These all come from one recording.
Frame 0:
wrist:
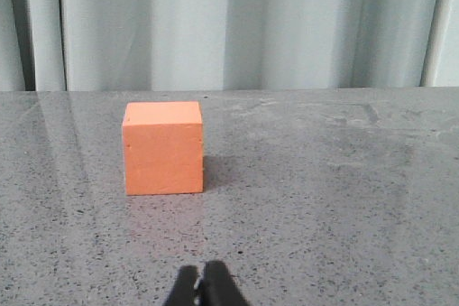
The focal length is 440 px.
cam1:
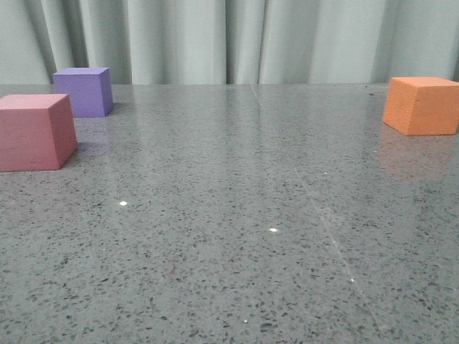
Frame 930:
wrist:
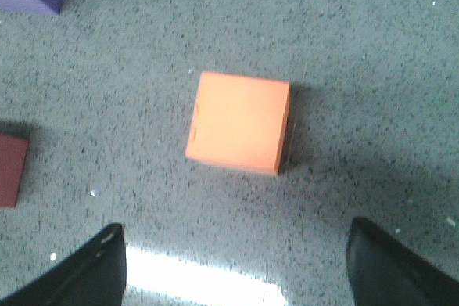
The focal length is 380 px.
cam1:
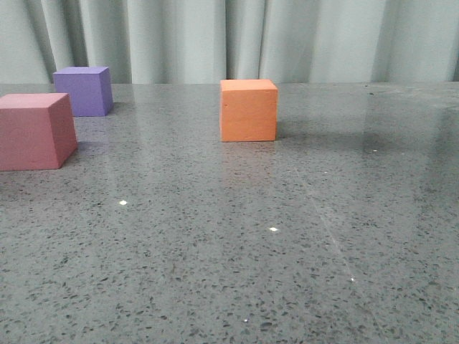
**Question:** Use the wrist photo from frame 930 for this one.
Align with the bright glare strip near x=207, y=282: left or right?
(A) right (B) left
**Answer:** (B)

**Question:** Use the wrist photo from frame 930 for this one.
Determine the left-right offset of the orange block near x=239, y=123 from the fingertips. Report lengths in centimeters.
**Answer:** left 0.2 cm

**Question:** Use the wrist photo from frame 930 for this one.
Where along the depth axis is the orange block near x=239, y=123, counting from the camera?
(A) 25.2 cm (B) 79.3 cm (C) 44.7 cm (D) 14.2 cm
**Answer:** (A)

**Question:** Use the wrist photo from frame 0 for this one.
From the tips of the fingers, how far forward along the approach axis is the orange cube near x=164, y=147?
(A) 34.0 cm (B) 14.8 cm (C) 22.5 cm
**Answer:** (C)

